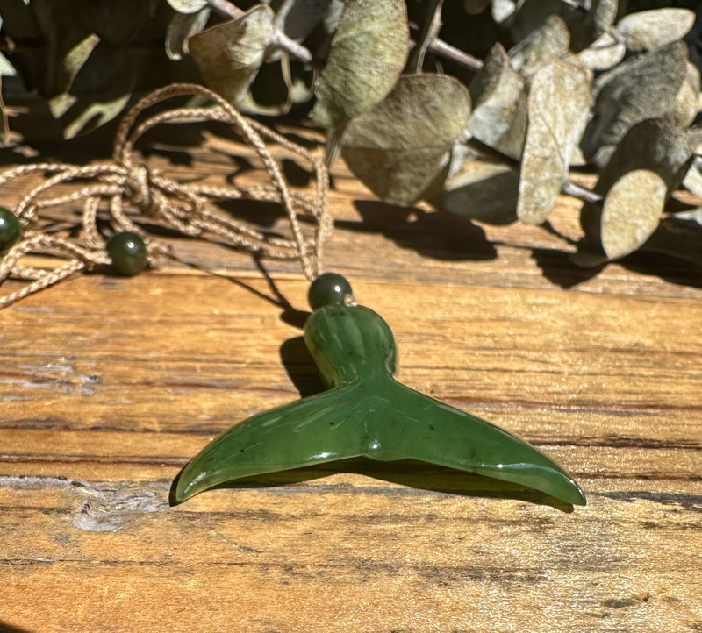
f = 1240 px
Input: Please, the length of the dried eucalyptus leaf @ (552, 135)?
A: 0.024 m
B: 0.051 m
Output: A: 0.024 m
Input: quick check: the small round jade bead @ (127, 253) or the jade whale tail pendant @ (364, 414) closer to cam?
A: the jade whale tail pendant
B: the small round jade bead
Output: A: the jade whale tail pendant
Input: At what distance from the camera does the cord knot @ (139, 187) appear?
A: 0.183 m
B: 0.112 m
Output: A: 0.183 m
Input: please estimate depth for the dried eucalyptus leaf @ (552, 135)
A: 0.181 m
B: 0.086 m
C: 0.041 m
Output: A: 0.181 m
